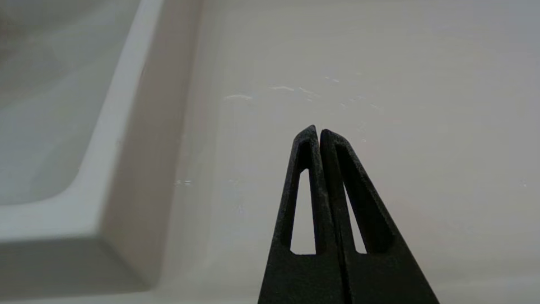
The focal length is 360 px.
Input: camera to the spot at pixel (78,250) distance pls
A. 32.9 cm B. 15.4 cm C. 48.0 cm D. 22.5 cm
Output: B.
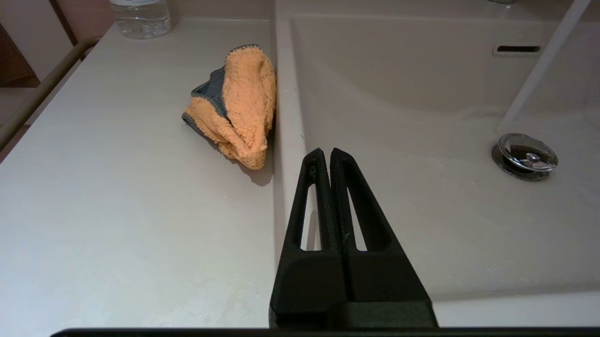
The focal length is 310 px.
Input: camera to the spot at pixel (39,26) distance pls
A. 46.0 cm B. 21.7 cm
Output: A.
